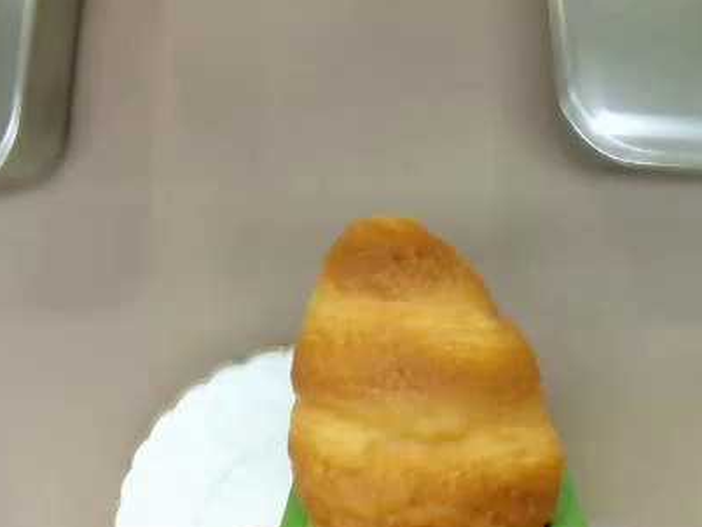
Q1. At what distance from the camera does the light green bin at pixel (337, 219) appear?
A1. Can't see any light green bin.

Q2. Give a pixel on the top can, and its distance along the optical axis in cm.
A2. Top can not found.

Q3. Locate the croissant with one point.
A3. (421, 390)

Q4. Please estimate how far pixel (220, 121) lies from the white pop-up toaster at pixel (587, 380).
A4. Not in the image.

